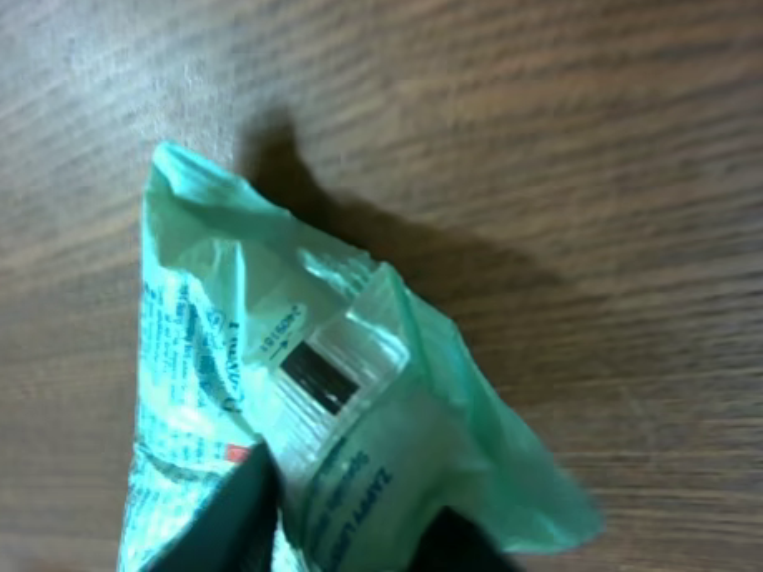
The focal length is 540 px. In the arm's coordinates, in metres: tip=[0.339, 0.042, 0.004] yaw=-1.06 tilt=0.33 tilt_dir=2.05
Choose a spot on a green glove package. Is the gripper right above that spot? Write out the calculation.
Green glove package: at (301, 358)
Where the gripper would land: (362, 410)
Error right in the picture ~ -0.003 m
Error up in the picture ~ 0.027 m
Picture right, in the arm's axes = (cos(yaw), sin(yaw)) = (cos(-1.06), sin(-1.06)) = (0.489, -0.872)
Picture up, in the arm's axes = (-sin(yaw), cos(yaw)) = (0.872, 0.489)
Move = error right * picture right + error up * picture up = -0.003 * (0.489, -0.872) + 0.027 * (0.872, 0.489) = (0.022, 0.016) m
Goal = tip + move = (0.339, 0.042) + (0.022, 0.016) = (0.361, 0.058) m
Length of the move = sqrt(0.022**2 + 0.016**2) = 0.027 m
Lined up (within 0.02 m)? 0.027 >= 0.02, so no
